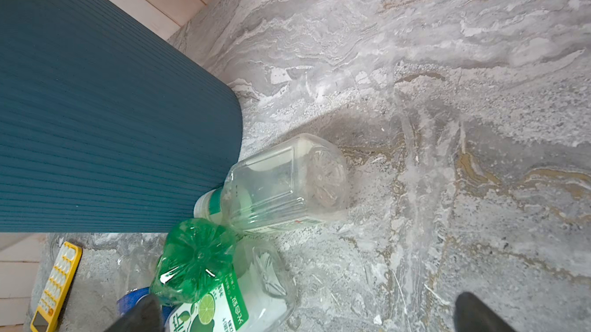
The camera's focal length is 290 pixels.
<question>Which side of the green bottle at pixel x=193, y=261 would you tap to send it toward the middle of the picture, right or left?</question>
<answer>left</answer>
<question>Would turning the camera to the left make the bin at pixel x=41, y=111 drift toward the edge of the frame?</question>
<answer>no</answer>
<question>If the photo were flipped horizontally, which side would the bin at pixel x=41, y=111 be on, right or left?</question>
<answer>right</answer>
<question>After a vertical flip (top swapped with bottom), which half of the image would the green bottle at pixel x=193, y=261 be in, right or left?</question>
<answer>left</answer>
